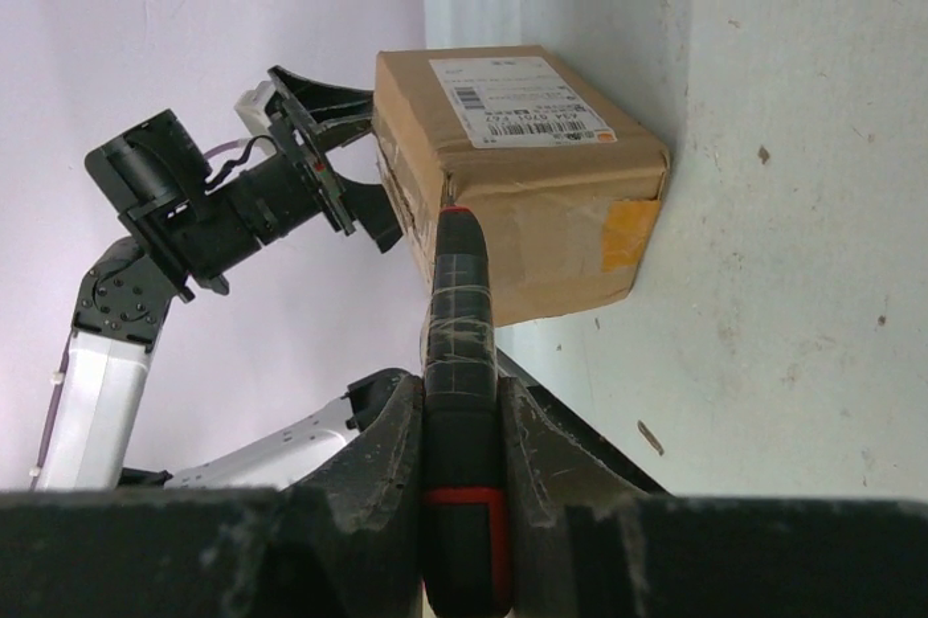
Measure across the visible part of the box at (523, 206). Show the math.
Actual size ≈ 17.8 cm
Opposite edges: (517, 46), (528, 320)
Size in pixels = √((528 - 517)² + (320 - 46)²) = 274 px
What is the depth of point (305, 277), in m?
0.81
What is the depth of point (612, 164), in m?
0.28
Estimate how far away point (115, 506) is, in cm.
3.5
